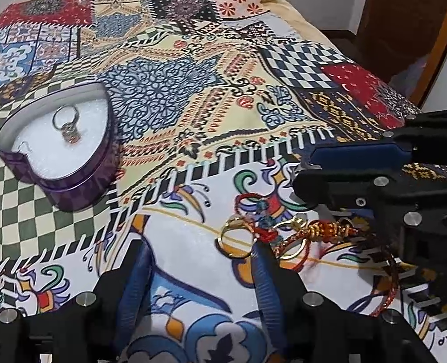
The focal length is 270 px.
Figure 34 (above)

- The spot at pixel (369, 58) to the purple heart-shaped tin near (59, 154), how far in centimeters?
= 213.4
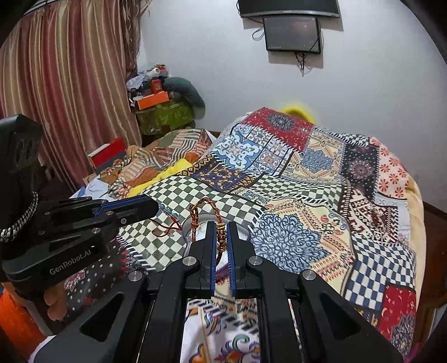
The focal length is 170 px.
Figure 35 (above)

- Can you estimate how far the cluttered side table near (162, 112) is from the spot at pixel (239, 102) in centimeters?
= 68.7
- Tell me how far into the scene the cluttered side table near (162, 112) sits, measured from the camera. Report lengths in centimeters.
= 138.7
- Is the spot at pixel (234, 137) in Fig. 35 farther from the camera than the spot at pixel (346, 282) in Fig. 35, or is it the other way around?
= spot at pixel (234, 137) in Fig. 35
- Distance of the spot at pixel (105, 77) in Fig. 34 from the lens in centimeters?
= 23.6
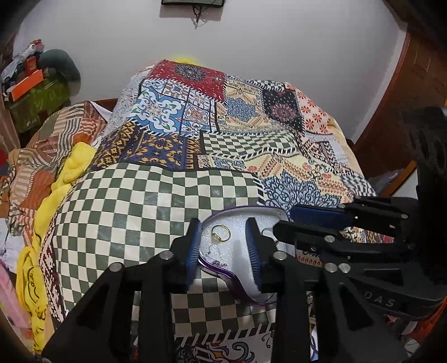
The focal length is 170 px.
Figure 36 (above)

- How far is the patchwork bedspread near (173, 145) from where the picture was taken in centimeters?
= 27.1
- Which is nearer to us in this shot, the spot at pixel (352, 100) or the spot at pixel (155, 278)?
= spot at pixel (155, 278)
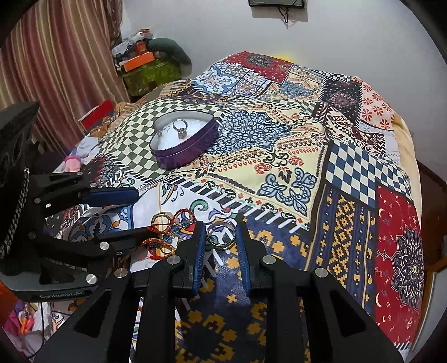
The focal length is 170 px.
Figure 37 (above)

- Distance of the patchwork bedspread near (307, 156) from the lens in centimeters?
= 17.5
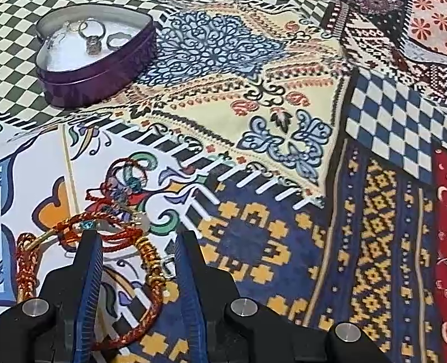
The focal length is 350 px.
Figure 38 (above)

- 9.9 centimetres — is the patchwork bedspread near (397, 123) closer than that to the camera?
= No
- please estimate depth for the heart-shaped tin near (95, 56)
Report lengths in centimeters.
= 22.7
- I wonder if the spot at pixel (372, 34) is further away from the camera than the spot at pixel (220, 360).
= Yes
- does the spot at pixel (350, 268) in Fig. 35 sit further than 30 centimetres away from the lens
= No
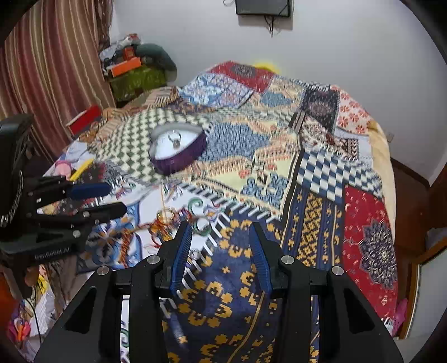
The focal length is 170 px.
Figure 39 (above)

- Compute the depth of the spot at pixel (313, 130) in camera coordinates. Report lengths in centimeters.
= 36.6
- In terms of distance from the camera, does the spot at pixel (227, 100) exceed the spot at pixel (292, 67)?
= No
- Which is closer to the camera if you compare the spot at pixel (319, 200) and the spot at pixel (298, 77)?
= spot at pixel (319, 200)
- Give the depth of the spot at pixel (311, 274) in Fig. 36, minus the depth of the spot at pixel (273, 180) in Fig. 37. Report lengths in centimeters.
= -9.4
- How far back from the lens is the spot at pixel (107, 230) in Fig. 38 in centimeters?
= 14.5
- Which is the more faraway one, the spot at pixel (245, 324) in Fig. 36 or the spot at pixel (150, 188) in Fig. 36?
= spot at pixel (150, 188) in Fig. 36
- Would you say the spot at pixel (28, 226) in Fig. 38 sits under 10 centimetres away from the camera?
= No
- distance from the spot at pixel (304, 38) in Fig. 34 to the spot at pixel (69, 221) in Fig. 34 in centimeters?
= 53.6
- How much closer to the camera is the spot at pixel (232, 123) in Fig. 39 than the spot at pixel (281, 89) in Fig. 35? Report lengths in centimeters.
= 79.4
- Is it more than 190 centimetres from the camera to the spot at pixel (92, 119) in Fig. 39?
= No
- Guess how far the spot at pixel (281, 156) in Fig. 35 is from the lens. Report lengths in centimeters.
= 49.8
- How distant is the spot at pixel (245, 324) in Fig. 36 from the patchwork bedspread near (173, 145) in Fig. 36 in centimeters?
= 26.7
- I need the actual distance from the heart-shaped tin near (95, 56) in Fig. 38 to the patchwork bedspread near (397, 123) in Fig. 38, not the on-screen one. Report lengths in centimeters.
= 23.7
